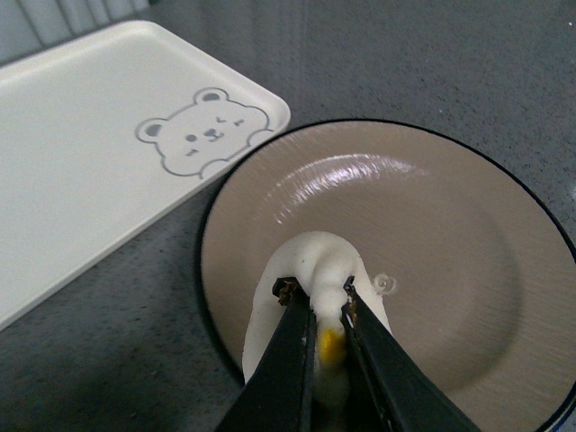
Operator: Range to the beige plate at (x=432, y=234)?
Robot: 24.8 cm
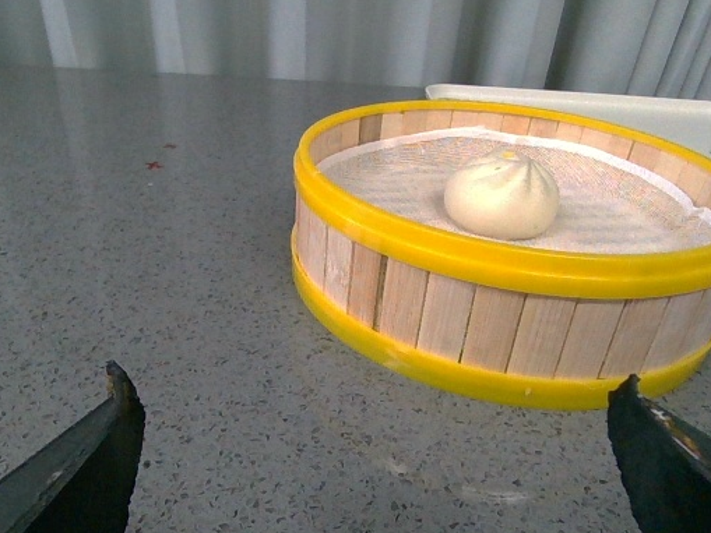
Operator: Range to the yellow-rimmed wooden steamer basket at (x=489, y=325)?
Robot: 20.6 cm
